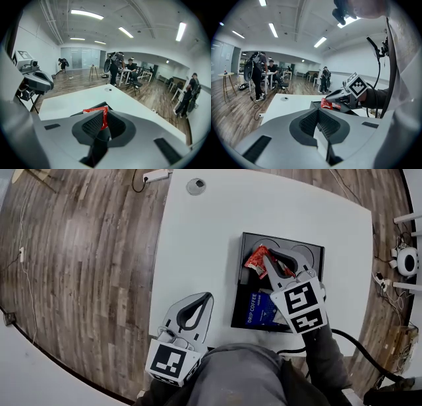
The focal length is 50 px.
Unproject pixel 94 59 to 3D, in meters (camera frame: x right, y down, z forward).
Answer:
(-1.373, -3.067, 5.229)

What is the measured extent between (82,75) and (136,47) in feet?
15.00

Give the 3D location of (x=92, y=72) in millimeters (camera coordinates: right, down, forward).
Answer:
(-773, -711, 2724)

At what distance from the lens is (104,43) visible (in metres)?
4.05

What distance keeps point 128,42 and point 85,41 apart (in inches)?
163.18

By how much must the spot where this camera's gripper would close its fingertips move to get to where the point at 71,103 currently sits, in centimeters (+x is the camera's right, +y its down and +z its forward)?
(-19.5, 5.3, 14.0)

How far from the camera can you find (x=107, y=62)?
1.52 metres

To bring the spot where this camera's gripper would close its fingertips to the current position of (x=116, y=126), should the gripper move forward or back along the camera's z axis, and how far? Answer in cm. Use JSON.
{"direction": "back", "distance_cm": 3.0}

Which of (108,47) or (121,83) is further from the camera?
(108,47)

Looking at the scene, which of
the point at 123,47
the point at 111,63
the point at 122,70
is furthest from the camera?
the point at 123,47

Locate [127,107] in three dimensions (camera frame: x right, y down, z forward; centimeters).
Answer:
(12.3, 13.1, 26.4)

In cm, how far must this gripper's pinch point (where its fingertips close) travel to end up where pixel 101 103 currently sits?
7.4

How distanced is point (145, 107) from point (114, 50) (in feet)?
19.25

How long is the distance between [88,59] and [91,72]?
232.3 centimetres

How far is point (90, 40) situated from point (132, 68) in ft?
17.09

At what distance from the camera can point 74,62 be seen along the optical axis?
4.31 m

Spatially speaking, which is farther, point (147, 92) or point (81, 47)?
point (81, 47)

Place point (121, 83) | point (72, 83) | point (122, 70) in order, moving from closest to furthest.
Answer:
point (122, 70)
point (72, 83)
point (121, 83)

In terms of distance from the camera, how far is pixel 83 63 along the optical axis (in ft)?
16.05

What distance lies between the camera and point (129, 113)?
23.0cm

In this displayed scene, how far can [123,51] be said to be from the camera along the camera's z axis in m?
3.95

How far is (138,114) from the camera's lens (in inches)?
8.61

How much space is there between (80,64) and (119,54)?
4.72 m

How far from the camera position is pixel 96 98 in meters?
0.32

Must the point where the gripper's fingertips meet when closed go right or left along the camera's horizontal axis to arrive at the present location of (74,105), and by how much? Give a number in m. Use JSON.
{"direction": "left", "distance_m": 0.173}

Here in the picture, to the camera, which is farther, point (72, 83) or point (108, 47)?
point (108, 47)

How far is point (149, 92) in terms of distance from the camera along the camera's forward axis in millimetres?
1884
